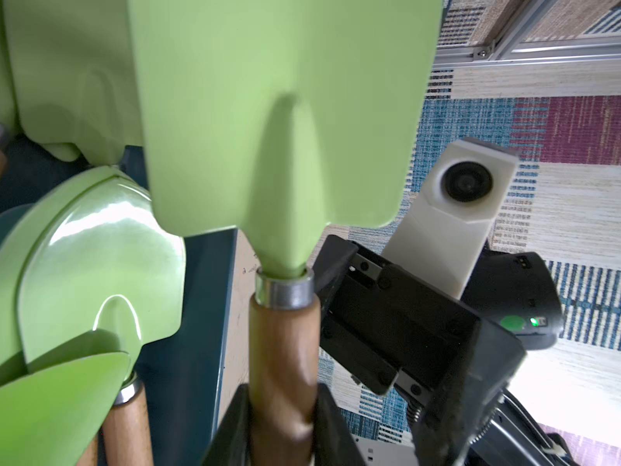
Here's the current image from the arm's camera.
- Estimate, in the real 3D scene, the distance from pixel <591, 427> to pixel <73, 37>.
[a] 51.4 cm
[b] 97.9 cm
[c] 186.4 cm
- [b] 97.9 cm
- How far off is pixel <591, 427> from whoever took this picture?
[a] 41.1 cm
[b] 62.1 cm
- [b] 62.1 cm
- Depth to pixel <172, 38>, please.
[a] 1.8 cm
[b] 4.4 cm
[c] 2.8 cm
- [b] 4.4 cm
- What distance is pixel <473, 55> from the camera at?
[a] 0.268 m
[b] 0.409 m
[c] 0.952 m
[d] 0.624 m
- [d] 0.624 m
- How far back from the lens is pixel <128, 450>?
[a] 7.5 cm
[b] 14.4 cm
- [b] 14.4 cm
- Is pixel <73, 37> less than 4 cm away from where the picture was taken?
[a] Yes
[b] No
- [b] No
